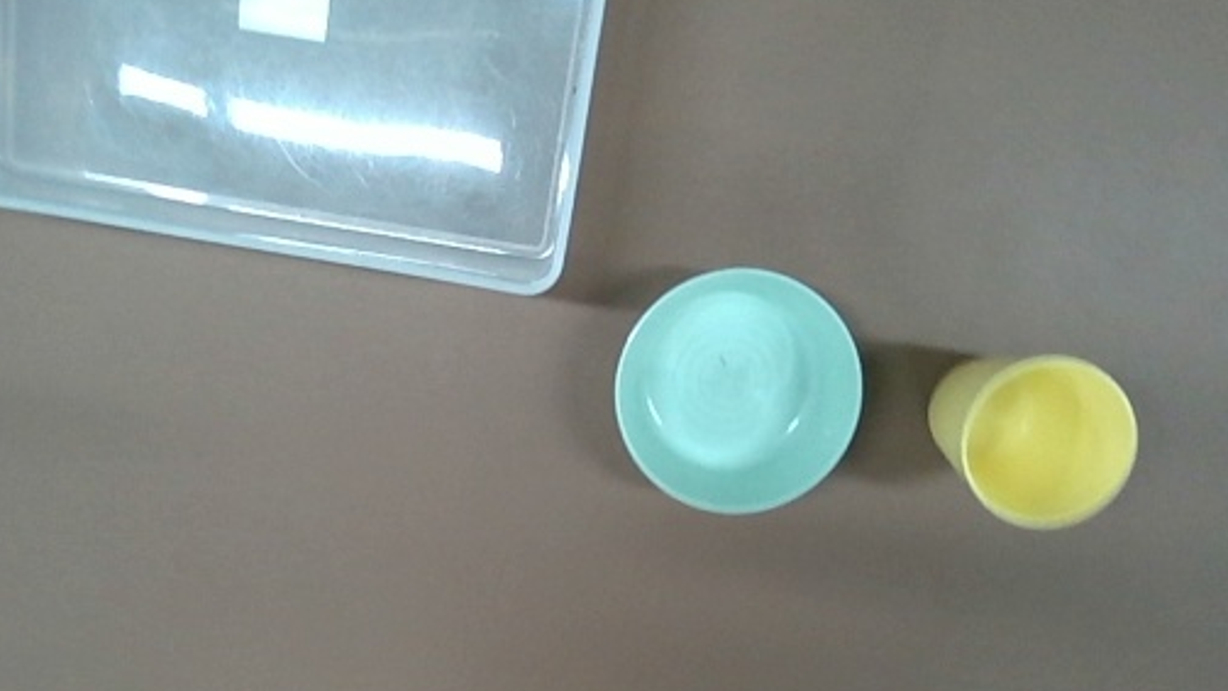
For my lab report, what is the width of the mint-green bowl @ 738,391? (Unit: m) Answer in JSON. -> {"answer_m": 0.123}
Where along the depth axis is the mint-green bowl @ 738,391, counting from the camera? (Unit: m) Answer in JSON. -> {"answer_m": 0.504}
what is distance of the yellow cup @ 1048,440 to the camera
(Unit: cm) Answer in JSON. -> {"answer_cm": 46.6}
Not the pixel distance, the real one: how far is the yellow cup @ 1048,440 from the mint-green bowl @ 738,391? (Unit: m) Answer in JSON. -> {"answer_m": 0.154}
